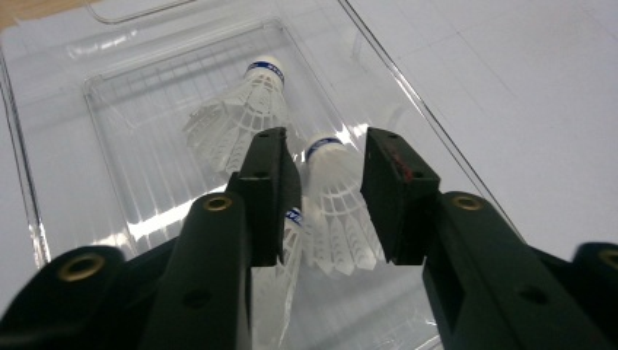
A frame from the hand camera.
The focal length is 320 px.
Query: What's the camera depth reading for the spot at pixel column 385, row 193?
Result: I'd estimate 94 mm.
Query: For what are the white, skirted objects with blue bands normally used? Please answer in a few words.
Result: Playing badminton
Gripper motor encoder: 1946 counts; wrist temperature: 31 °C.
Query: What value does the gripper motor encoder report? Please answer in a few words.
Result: 1946 counts
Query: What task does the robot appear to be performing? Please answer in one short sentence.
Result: The robot appears to be picking up or placing a shuttlecock in a clear container.
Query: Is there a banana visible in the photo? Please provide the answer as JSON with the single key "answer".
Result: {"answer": "no"}
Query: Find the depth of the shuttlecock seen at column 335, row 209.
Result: Depth: 191 mm.
